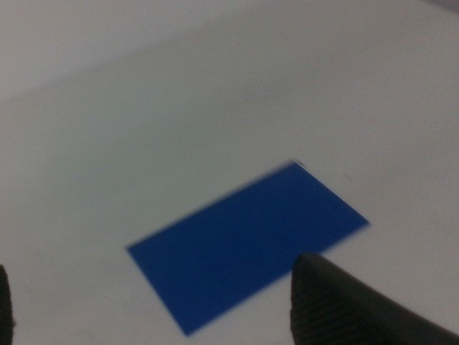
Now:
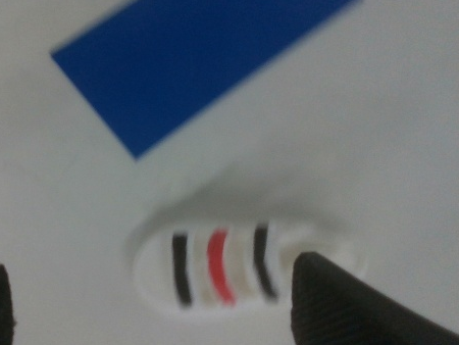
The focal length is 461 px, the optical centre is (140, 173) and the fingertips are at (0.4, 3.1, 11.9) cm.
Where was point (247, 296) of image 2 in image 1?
out of view
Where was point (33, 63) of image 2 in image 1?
[113, 254]
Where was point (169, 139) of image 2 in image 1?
[215, 322]
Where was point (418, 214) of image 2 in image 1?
out of view
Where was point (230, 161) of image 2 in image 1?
out of view
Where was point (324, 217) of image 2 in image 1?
out of view
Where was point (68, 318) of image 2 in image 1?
out of view
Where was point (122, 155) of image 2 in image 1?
[175, 332]
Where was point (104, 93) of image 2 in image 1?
[165, 280]
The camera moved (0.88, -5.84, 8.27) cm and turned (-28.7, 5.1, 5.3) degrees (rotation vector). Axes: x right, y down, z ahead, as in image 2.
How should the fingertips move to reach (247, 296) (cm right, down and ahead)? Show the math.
Same point in image 1: out of view, so can't triangulate
Estimated depth ≈ 27.9 cm
Right of the camera = (x − centre x) × depth / focal length = (247 − 140) × 27.9 / 461 = 6.5 cm
Down from the camera = (y − centre y) × depth / focal length = (296 − 173) × 27.9 / 461 = 7.4 cm
Offset = (right, down, depth) − fingertips = (6.5, 7.4, 27.9) − (0.4, 3.1, 11.9) = (6.1, 4.3, 16.0) cm
Between the fingers? no
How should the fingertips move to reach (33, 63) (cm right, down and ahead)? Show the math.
Same point in image 1: (113, 254)
Lens distortion: small
Corrected for the turn = (113, 254) rotated by (28.7, -5.1, -5.3) degrees = (66, 21)
Disparity in y = 21 − 63 = -42 px
Pixels from centre = 21 − 173 = -152 px
Depth = (focal length × move down − pixels from centre × move ahead) / disparity = (461 × (-5.84) − (-152) × 8.27) / (-42) = (-2692.24 − (-1257.04)) / (-42) = -1435.2 / (-42) = 34.2 cm
Right of the camera = (x − centre x) × depth / focal length = (33 − 140) × 34.2 / 461 = -7.9 cm
Down from the camera = (y − centre y) × depth / focal length = (63 − 173) × 34.2 / 461 = -8.2 cm
Offset = (right, down, depth) − fingertips = (-7.9, -8.2, 34.2) − (0.4, 3.1, 11.9) = (-8.3, -11.3, 22.3) cm
Between the fingers? no
